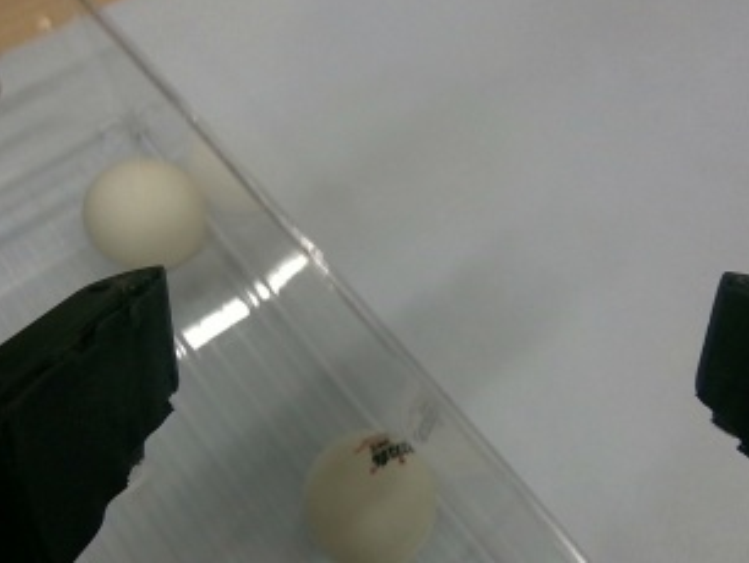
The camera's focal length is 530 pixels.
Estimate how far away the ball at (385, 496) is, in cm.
15.2
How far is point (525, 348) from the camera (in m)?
0.209
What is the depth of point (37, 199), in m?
0.212
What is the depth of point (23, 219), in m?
0.208
